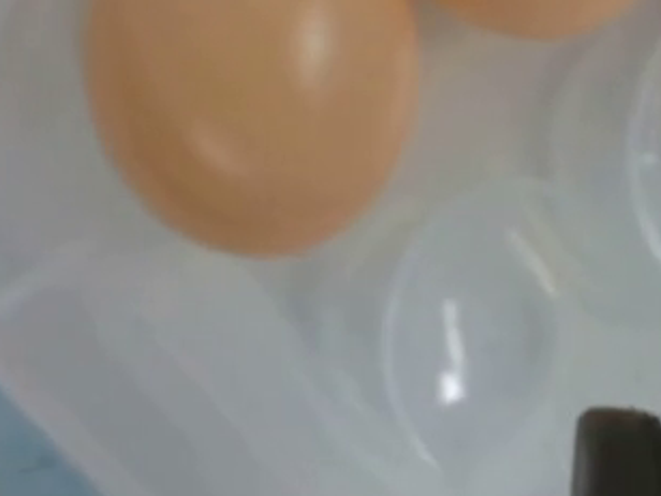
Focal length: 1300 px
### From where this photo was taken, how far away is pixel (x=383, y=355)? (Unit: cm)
Around 20.6 centimetres.

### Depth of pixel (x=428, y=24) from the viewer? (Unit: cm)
Pixel (x=428, y=24) sits about 19.2 centimetres away.

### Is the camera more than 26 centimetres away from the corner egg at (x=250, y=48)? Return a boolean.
False

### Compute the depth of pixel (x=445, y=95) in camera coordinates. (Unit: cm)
The camera is 19.4 centimetres from pixel (x=445, y=95).

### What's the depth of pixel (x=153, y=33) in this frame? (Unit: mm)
Close to 152 millimetres.

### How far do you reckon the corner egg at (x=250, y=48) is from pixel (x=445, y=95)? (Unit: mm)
The distance is about 52 millimetres.

